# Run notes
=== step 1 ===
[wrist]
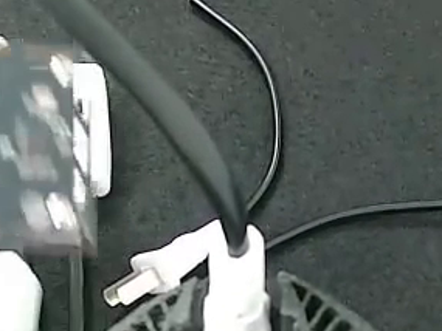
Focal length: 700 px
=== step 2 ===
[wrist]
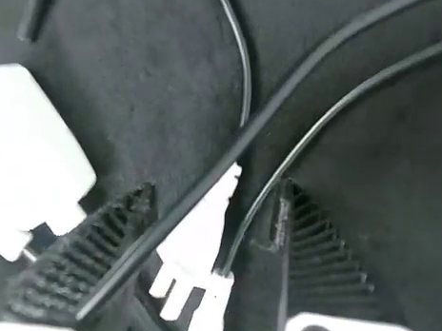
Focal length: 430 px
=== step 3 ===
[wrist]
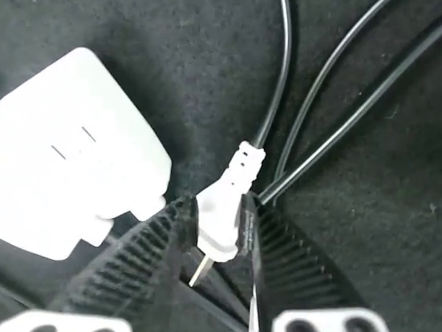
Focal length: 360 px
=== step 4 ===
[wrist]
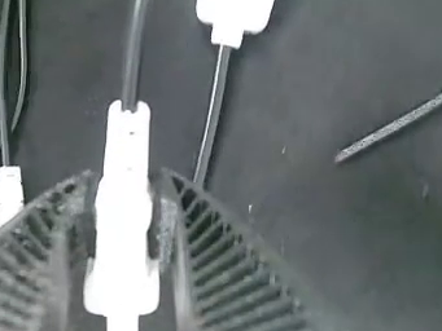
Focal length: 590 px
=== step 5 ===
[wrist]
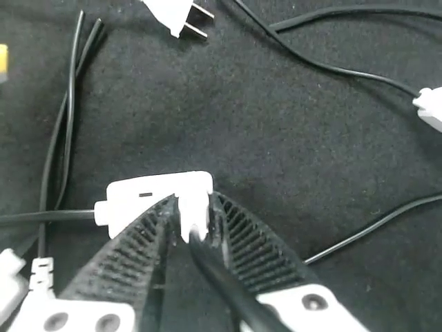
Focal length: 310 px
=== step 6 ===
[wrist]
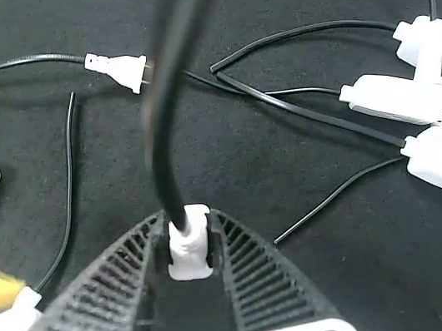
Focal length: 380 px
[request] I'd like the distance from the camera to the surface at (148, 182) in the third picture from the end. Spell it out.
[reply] five inches
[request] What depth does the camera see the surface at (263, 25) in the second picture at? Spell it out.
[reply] five inches
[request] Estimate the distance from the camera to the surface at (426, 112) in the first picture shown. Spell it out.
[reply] eleven inches
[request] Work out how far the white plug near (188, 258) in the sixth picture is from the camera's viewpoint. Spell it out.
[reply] five inches
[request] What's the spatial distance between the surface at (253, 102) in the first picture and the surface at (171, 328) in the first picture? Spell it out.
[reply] seven inches
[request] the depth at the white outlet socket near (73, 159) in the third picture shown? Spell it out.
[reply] four inches
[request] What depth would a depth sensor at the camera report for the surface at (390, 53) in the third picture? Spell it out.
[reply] four inches
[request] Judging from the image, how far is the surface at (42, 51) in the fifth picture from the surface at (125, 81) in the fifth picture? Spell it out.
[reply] two inches
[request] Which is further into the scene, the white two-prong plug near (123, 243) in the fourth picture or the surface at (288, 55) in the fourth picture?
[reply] the surface at (288, 55) in the fourth picture
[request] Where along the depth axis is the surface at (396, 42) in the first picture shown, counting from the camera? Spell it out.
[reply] twelve inches
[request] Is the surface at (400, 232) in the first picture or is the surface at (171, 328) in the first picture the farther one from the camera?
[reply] the surface at (400, 232) in the first picture
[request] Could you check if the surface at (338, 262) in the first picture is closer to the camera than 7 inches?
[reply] nope
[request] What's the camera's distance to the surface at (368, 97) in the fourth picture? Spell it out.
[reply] nine inches
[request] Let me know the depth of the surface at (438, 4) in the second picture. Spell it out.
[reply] five inches
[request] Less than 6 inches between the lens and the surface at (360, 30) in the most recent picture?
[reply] nope
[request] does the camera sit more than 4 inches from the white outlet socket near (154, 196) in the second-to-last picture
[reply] yep
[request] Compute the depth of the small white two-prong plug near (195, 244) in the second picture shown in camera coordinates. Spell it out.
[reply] five inches
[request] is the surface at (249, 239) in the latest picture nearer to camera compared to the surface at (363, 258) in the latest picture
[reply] yep
